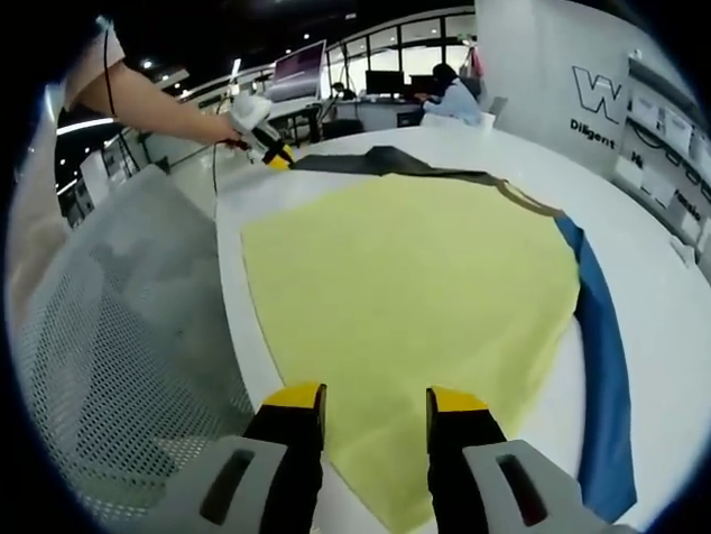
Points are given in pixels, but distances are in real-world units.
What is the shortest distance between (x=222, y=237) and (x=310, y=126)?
751 mm

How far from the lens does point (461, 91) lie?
151.7 centimetres

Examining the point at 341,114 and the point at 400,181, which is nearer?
the point at 400,181

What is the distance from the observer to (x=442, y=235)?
0.248 metres

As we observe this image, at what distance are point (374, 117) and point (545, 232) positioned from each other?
2.449m

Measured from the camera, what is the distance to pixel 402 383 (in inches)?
5.61

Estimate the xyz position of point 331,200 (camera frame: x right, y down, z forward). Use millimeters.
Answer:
(-35, -97, 337)

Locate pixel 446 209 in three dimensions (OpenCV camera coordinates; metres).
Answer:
(0.117, -0.076, 0.286)

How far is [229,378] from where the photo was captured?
0.155 m

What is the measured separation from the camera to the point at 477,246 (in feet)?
0.746

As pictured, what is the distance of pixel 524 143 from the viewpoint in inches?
26.94

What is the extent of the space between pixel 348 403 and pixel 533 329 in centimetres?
15.5

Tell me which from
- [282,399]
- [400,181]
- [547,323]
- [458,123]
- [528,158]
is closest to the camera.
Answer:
[282,399]

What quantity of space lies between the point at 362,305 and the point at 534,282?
0.167 metres

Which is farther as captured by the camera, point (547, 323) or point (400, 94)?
point (400, 94)

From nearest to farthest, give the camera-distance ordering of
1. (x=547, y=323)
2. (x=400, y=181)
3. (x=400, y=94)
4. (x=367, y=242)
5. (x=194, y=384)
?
(x=194, y=384) → (x=547, y=323) → (x=367, y=242) → (x=400, y=181) → (x=400, y=94)

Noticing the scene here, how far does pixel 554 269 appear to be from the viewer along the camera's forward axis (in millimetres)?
185

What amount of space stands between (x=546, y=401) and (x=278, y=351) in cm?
20.7

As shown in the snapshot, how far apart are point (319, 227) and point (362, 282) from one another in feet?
0.360

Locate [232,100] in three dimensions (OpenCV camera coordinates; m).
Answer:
(-0.239, -0.322, 0.328)

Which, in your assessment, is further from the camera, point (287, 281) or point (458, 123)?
point (458, 123)

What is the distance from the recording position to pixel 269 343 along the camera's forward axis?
17.5 centimetres

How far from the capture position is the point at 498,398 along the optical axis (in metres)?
0.120
